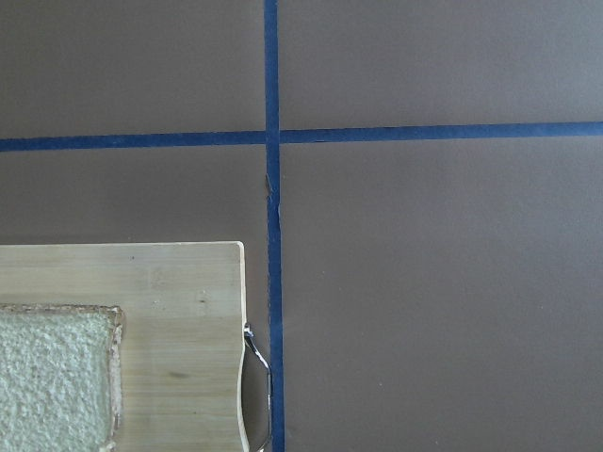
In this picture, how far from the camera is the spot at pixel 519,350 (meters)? 0.333 meters.
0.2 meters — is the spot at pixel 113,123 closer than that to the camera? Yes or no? No.
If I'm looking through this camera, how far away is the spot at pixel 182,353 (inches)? 12.9 inches.
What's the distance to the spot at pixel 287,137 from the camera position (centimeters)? 33.6 centimeters.
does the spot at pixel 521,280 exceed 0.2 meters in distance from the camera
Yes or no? Yes.
